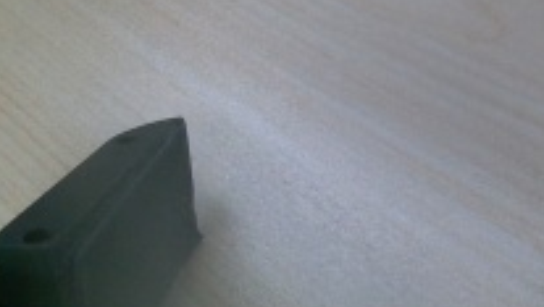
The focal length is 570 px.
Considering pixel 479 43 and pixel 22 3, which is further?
pixel 22 3

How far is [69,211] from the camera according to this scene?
0.220ft

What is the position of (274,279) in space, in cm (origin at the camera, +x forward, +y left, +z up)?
(10.1, -0.1, -2.2)

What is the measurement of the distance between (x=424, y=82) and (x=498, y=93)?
15 mm

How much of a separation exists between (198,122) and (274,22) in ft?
0.090

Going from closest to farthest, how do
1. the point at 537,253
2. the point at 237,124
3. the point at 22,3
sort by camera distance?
the point at 537,253, the point at 237,124, the point at 22,3

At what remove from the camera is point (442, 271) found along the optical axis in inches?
3.80

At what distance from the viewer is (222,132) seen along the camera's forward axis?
0.376 ft

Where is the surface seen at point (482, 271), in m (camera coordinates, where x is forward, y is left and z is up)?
(0.095, -0.036, -0.020)

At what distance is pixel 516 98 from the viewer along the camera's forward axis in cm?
10.7

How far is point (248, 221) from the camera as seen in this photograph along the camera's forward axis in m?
0.106

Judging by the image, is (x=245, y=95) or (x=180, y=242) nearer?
(x=180, y=242)

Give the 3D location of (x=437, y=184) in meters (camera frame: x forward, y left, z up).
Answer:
(0.103, -0.031, -0.006)

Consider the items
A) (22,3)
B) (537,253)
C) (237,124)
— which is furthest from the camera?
(22,3)

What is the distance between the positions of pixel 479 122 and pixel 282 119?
0.126 ft

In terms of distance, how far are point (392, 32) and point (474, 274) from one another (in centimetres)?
5.2

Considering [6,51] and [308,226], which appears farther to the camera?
[6,51]

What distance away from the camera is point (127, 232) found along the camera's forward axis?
72 mm

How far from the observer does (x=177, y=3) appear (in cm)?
12.9

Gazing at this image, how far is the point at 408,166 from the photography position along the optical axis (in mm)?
105

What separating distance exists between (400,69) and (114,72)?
5.9 cm

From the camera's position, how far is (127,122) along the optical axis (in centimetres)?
11.9

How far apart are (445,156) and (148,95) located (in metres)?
0.060
